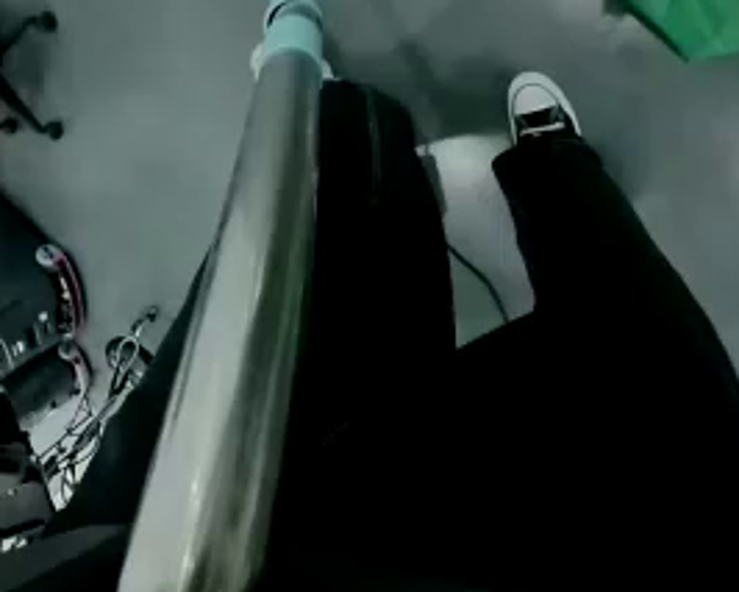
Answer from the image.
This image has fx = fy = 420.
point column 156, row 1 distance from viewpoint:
793 mm.
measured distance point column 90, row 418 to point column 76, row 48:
2423 mm.
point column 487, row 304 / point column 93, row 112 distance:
1228 mm.
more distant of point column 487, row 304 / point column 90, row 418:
Point column 90, row 418.
